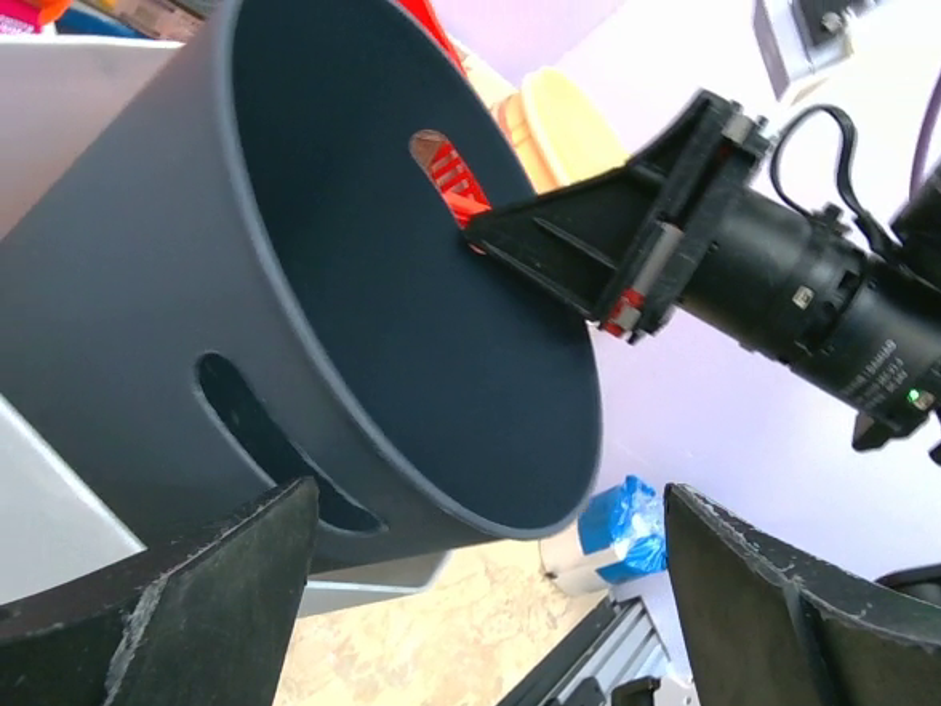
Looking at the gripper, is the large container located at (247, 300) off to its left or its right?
Left.
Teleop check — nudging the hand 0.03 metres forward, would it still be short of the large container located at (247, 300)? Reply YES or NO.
NO.
